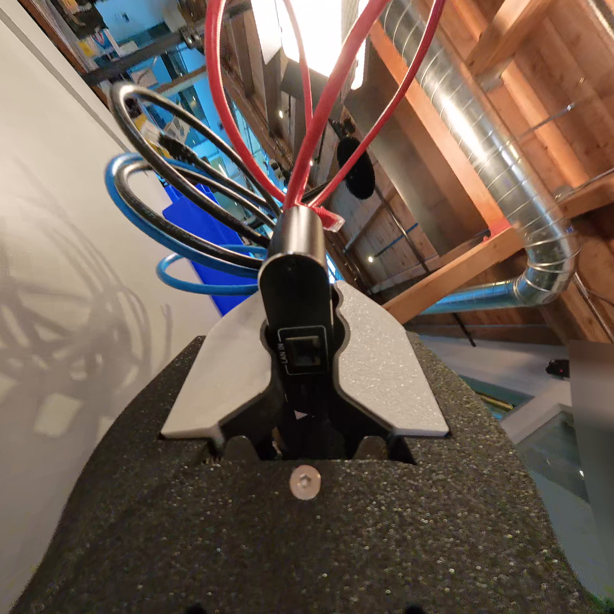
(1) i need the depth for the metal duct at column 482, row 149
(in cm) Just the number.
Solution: 168.4
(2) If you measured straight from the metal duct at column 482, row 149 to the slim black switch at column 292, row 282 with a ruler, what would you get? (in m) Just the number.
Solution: 2.220
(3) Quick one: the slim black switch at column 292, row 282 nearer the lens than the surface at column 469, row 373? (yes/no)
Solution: Yes
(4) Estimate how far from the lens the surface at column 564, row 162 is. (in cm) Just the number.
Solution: 199.6
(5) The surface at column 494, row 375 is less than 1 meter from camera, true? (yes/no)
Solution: No
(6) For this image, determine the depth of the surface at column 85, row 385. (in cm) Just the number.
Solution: 12.0
